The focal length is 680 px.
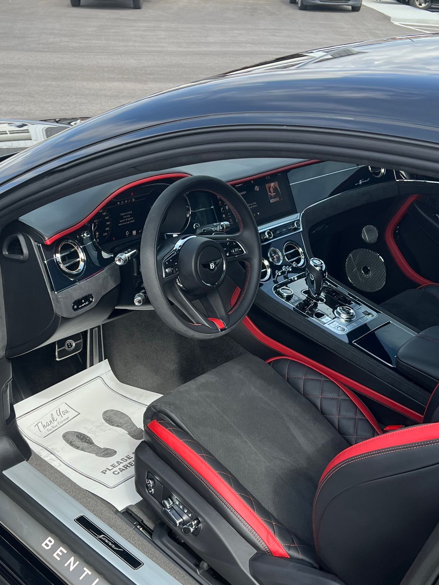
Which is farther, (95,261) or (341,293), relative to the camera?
(341,293)

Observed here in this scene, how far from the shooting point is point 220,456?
6.78ft

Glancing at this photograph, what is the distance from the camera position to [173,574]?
6.61ft

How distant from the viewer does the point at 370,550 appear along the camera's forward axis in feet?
4.71

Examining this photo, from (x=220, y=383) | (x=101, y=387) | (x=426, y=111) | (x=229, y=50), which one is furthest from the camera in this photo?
(x=229, y=50)

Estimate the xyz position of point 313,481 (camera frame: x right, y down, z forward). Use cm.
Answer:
(29, 59, 208)

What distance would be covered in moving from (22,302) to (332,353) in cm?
125

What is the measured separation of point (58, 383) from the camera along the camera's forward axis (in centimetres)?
286

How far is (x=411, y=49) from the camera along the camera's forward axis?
193 cm

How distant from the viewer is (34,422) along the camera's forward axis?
2.69 meters

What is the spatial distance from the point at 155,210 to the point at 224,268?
13.7 inches

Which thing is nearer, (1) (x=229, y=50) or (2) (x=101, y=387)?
(2) (x=101, y=387)

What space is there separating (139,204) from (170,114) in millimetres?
914

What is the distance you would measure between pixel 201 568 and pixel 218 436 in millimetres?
402

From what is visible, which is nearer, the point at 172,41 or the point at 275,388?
the point at 275,388

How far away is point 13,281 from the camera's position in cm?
214

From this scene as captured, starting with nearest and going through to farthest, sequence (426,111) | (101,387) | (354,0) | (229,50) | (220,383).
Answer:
(426,111)
(220,383)
(101,387)
(229,50)
(354,0)

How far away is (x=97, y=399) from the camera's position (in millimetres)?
2917

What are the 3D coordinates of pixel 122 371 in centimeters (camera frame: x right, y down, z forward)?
(-44, 36, 305)

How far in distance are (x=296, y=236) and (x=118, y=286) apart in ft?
2.84

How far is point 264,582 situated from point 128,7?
19929 mm

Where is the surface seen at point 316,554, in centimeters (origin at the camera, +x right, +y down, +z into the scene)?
(25, 68, 173)

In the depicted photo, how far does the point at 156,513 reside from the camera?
82.5 inches
